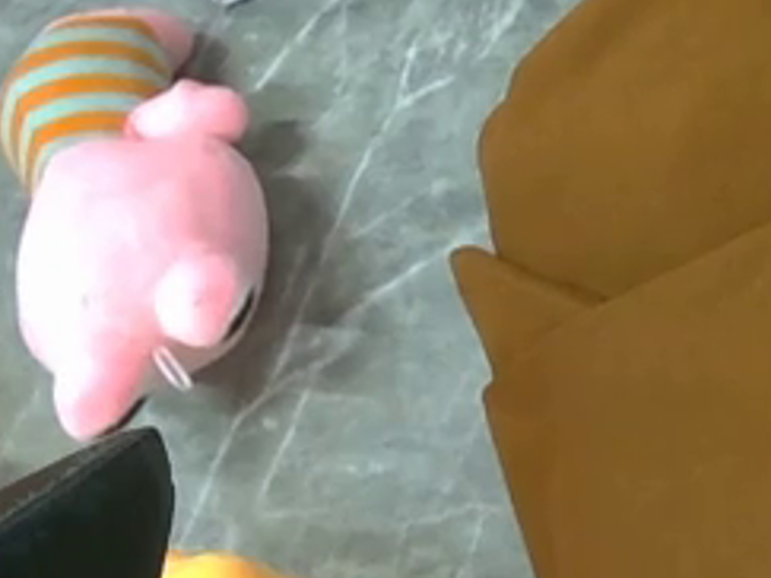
To tow the pink toy further from the centre of the photo, which side of it should the rope be tied to, left or right? Format: JSON
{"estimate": "left"}
Would a gripper entering from the right border of the photo reach the pink toy sooner than one entering from the left border? Format: JSON
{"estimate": "no"}
